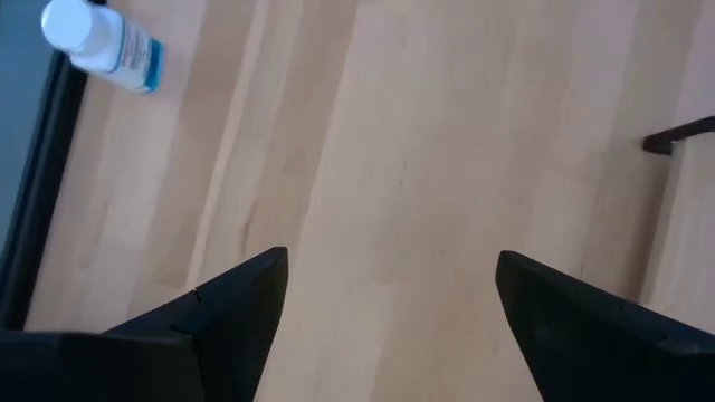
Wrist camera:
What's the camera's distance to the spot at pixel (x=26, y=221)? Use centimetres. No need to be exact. 33 centimetres
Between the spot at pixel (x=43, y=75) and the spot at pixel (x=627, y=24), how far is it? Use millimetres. 541 millimetres
